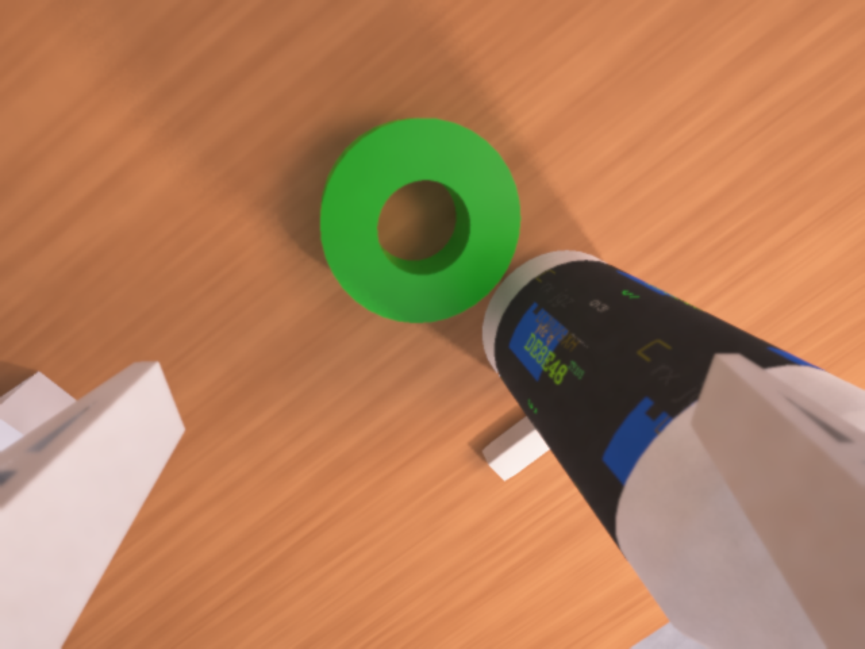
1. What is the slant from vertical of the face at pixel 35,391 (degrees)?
0 degrees
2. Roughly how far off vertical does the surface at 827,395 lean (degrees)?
0 degrees
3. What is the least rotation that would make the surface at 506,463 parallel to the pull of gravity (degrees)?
88 degrees
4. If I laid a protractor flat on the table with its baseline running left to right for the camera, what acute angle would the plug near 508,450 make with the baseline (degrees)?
37 degrees
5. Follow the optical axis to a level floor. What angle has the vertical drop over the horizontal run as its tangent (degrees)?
63 degrees
